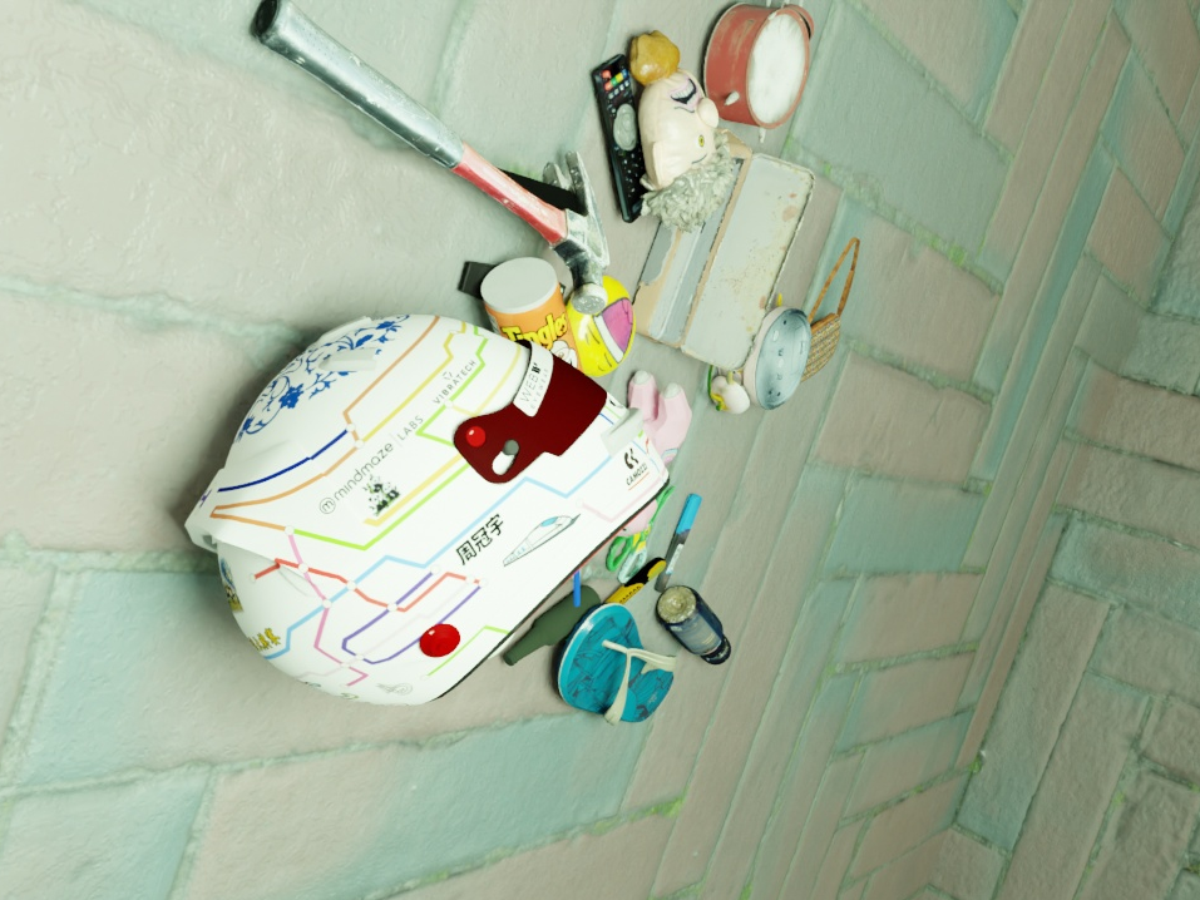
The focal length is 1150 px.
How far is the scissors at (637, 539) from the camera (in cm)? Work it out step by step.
Opposite edges: (674, 488), (604, 561)
Physical size parallel to the image plane ≈ 11.2 cm
Size in the image = √((674 - 604)² + (561 - 488)²) = 101 px
Depth = focal length × physical size / size in the image = 1150 × 11.2 / 101 = 127.5 cm
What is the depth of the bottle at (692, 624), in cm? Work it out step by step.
Opposite edges: (662, 591), (728, 659)
Physical size parallel to the image plane ≈ 11.4 cm
Size in the image = √((728 - 662)² + (659 - 591)²) = 95 px
Depth = focal length × physical size / size in the image = 1150 × 11.4 / 95 = 138.0 cm
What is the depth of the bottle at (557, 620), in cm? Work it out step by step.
Opposite edges: (505, 663), (596, 592)
Physical size parallel to the image plane ≈ 11.7 cm
Size in the image = √((596 - 505)² + (663 - 592)²) = 115 px
Depth = focal length × physical size / size in the image = 1150 × 11.7 / 115 = 117.0 cm
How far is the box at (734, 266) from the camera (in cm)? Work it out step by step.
Opposite edges: (764, 153), (681, 352)
Physical size parallel to the image plane ≈ 21.3 cm
Size in the image = √((764 - 681)² + (352 - 153)²) = 216 px
Depth = focal length × physical size / size in the image = 1150 × 21.3 / 216 = 113.4 cm
